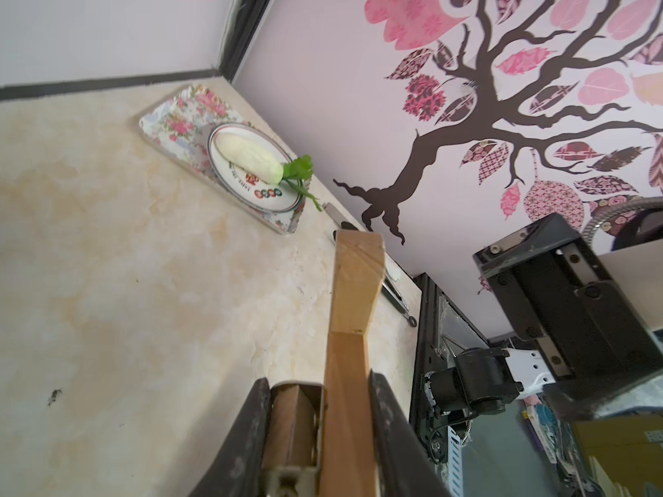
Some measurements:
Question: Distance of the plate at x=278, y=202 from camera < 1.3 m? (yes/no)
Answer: yes

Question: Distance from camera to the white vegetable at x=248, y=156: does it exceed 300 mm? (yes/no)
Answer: yes

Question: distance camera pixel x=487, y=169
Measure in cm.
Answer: ~64.9 cm

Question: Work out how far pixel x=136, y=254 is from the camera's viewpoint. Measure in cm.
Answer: ~32.4 cm

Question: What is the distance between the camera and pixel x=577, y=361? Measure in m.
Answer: ~0.216 m

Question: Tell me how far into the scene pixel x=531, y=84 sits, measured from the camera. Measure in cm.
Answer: ~55.0 cm

